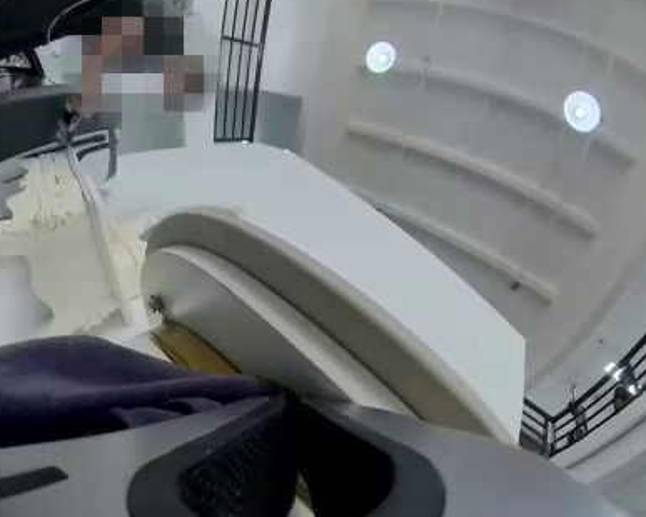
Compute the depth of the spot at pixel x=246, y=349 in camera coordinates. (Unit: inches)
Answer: 4.9 inches
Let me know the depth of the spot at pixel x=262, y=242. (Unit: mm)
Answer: 114 millimeters
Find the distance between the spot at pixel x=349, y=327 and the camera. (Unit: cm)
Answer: 9.5 centimeters
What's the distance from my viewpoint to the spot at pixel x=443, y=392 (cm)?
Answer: 8.0 centimeters
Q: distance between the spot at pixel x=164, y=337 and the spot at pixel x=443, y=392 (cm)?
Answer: 18.8 centimeters
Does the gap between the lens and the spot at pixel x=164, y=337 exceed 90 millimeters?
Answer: Yes
